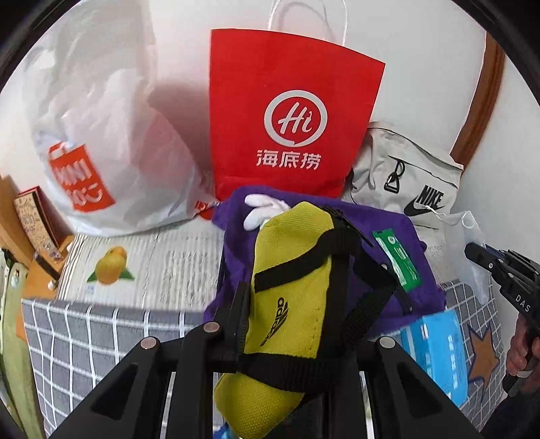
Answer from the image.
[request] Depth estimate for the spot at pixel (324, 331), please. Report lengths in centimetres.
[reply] The spot at pixel (324, 331) sits about 6.7 cm away.
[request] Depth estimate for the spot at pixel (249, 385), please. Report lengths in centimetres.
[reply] The spot at pixel (249, 385) sits about 6.8 cm away.
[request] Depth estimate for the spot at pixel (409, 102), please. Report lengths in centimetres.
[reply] The spot at pixel (409, 102) sits about 32.6 cm away.
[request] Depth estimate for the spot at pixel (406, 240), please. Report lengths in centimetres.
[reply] The spot at pixel (406, 240) sits about 31.9 cm away.
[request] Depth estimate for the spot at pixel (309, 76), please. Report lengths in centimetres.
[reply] The spot at pixel (309, 76) sits about 19.5 cm away.
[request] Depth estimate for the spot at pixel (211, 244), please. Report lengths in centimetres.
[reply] The spot at pixel (211, 244) sits about 29.1 cm away.
